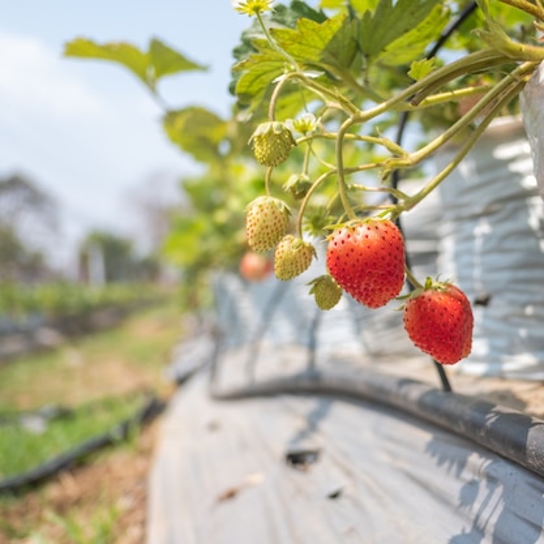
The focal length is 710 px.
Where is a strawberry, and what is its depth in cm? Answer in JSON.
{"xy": [368, 260], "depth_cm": 29.6}
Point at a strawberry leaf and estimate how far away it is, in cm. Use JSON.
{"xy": [114, 56], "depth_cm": 49.7}
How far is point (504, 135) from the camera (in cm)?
44.8
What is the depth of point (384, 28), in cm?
33.3
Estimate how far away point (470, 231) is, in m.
0.49
